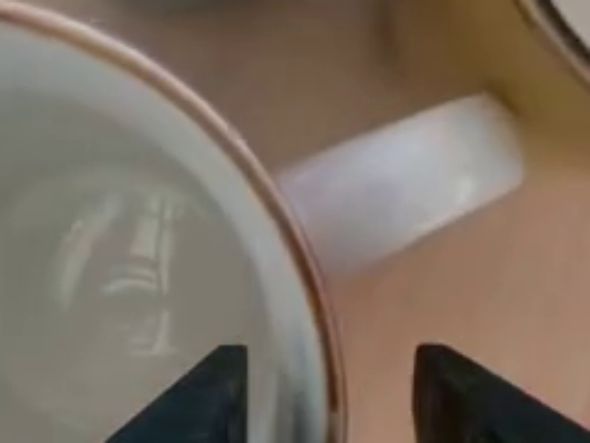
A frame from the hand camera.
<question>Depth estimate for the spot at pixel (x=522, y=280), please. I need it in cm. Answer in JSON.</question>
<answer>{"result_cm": 21.0}</answer>
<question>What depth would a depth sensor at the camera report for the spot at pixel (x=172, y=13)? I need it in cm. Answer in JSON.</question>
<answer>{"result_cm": 19.8}</answer>
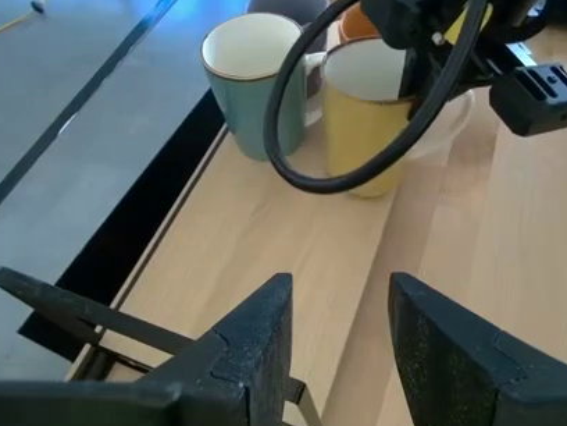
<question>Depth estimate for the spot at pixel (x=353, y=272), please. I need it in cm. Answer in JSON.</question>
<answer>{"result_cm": 39.8}</answer>
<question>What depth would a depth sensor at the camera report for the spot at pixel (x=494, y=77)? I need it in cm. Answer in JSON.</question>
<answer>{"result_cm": 25.5}</answer>
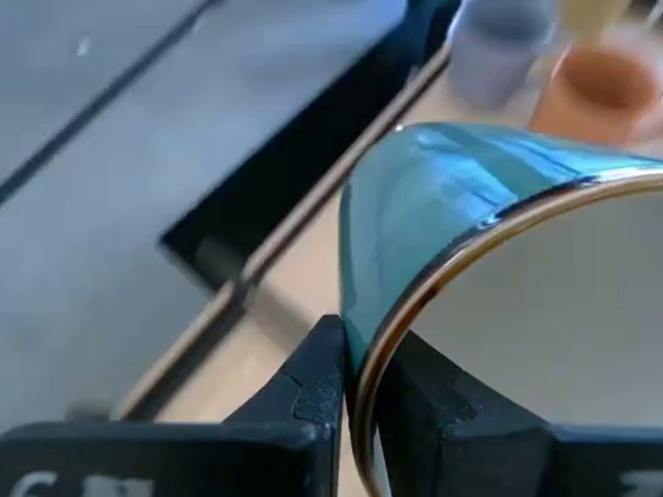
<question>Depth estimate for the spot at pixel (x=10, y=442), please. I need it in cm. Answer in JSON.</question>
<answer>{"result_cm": 3.4}</answer>
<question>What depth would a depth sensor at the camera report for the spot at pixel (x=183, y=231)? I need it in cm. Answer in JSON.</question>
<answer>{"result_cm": 69.1}</answer>
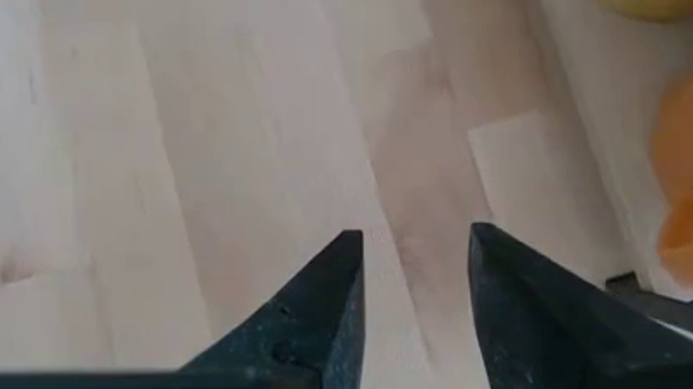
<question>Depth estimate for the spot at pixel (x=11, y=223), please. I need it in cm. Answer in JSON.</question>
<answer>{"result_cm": 27.1}</answer>
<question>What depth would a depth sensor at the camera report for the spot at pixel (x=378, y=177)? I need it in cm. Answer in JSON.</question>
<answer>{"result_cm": 26.2}</answer>
